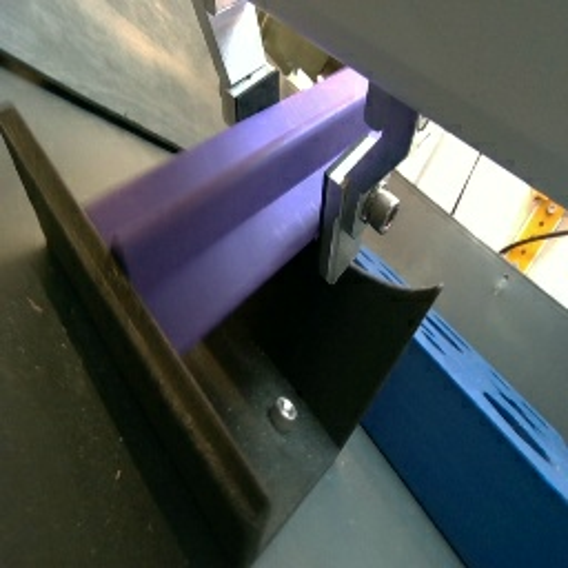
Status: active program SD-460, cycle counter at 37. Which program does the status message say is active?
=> SD-460
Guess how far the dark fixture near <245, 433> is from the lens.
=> 122 mm
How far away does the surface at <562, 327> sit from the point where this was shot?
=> 466 mm
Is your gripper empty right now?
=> No, it isn't.
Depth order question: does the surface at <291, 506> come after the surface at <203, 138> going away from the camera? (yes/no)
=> No
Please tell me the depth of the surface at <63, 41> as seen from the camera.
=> 271 mm
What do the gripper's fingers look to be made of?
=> They look to be made of shiny metal.
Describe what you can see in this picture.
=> Metal gripper fingers hold a purple piece in a dark, open-topped holder with raised sides, with a blue slotted part to the right.
